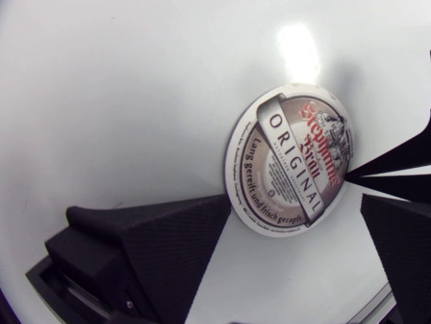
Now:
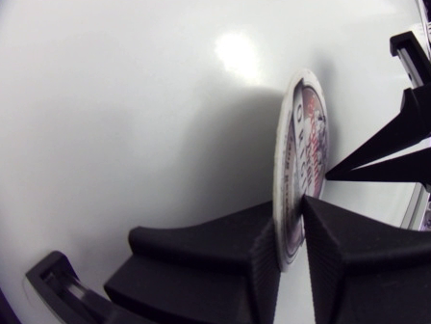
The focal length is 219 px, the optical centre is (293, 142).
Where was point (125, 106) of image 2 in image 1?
[248, 85]
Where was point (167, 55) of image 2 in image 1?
[280, 53]
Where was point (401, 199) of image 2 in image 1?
hidden
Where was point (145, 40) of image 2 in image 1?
[265, 38]
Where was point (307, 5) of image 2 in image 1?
[379, 22]
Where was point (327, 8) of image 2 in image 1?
[394, 25]
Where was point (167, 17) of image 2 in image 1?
[280, 23]
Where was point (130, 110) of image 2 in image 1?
[251, 88]
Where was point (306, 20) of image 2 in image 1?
[377, 35]
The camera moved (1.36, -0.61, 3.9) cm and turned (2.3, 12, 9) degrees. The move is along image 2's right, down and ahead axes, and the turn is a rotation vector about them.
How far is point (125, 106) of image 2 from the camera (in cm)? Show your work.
Match in image 1: (248, 85)
Lens distortion: too large to triangulate
Depth by eye ≈ 6.4 cm
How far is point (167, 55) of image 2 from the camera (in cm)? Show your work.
Match in image 1: (280, 53)
Lens distortion: too large to triangulate
Depth by eye ≈ 7.6 cm
